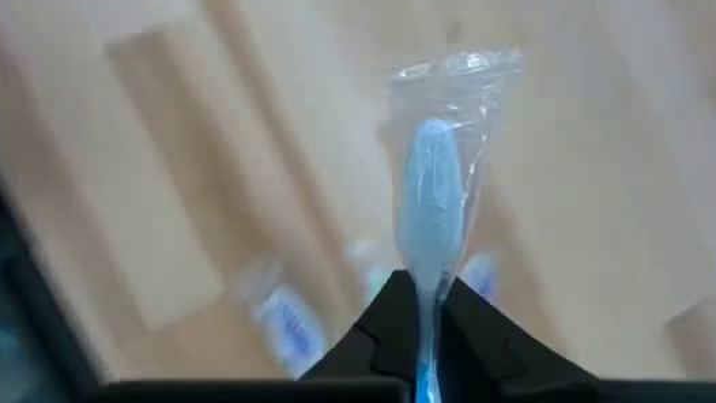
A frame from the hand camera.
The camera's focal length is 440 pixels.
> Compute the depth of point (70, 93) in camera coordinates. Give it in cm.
17.9
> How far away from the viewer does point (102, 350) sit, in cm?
17.3
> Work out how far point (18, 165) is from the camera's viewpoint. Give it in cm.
17.4
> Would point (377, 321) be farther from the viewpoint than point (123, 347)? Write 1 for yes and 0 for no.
0
